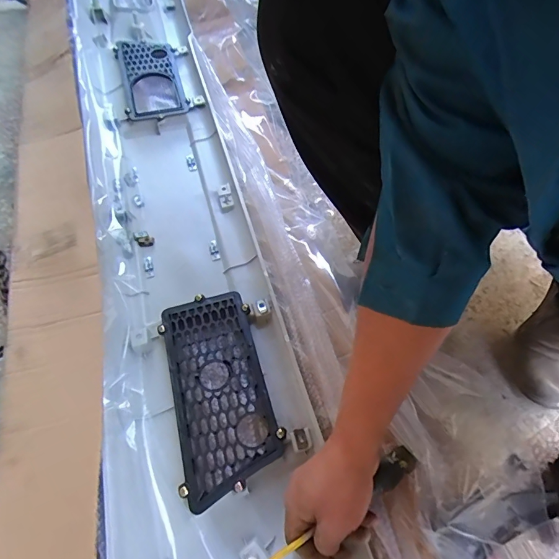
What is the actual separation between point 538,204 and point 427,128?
5.41 inches

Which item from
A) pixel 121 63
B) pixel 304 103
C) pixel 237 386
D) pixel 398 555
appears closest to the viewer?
pixel 304 103

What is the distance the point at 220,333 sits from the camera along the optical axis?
577mm

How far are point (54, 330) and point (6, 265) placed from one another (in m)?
0.30

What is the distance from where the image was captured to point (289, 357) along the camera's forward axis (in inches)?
22.10

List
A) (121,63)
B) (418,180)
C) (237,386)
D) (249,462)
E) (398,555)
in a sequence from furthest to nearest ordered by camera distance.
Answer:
1. (121,63)
2. (237,386)
3. (249,462)
4. (398,555)
5. (418,180)

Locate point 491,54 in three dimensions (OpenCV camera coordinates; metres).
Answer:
(0.110, -0.116, 0.207)

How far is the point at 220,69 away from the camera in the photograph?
87.5 centimetres

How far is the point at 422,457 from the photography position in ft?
1.38

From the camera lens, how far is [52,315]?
0.55 m

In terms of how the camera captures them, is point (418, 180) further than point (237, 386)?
No

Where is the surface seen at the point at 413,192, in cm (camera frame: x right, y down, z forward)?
(9.9, -6.4, 29.5)

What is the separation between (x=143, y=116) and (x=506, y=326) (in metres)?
0.78

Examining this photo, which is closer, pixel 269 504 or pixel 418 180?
pixel 418 180

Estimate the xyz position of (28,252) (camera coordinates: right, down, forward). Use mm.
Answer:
(-364, -39, 580)

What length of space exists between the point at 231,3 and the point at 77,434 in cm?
99.2

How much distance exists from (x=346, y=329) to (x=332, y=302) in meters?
0.04

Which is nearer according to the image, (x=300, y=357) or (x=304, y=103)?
(x=304, y=103)

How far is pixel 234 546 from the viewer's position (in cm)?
45.6

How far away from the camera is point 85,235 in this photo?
59.4 cm

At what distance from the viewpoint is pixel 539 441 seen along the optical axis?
0.57 m

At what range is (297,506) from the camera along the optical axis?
15.74 inches

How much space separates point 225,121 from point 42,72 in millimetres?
369
